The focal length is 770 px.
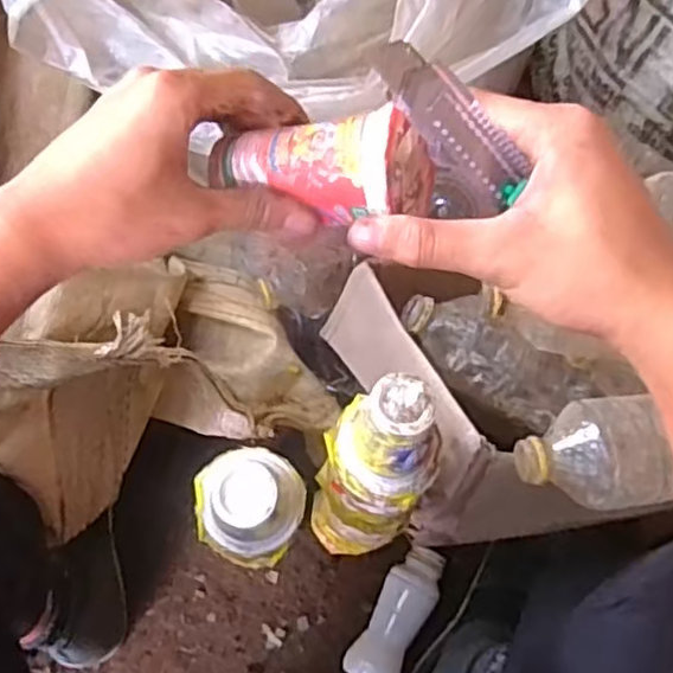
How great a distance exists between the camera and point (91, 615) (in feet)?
2.540

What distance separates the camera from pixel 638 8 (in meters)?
0.706

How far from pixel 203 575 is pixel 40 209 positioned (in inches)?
23.02

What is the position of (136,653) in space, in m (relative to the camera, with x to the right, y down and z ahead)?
(-0.205, 0.320, 0.785)

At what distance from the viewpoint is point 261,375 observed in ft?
2.327

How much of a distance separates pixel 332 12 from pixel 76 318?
33.2 cm

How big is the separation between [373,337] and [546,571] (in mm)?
230

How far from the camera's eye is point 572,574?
0.611 meters

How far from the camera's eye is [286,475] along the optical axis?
0.546 metres

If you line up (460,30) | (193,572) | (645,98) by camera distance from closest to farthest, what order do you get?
(460,30), (645,98), (193,572)

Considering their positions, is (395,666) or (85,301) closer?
(85,301)

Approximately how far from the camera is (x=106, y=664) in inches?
30.62

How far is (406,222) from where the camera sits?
0.317 metres

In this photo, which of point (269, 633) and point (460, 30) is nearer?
point (460, 30)

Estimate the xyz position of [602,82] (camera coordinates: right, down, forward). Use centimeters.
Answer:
(25.5, -24.7, 75.4)

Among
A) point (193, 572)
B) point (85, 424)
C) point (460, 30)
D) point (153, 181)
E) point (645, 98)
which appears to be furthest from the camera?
point (193, 572)

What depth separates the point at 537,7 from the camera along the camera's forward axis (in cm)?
56.3

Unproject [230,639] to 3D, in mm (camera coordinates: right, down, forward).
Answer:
(-110, 306, 793)

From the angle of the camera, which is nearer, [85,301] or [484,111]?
[484,111]

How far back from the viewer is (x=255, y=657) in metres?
0.790

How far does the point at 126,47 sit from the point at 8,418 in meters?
0.309

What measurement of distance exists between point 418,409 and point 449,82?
0.218 metres

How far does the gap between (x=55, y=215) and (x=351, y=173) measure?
12.5 cm
